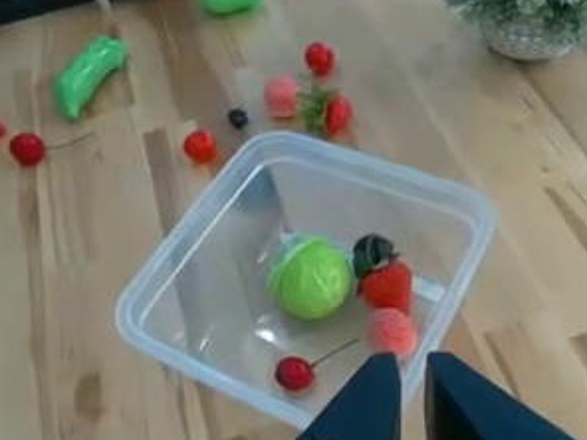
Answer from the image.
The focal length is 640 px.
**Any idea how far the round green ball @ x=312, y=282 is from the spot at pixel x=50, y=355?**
18.3 centimetres

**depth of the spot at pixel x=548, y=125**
49.4 centimetres

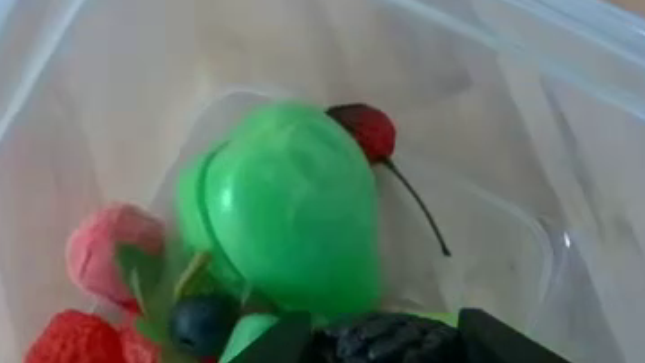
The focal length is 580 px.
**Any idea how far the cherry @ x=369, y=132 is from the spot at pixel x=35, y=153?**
10.5 centimetres

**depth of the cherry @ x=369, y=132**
16.6 centimetres

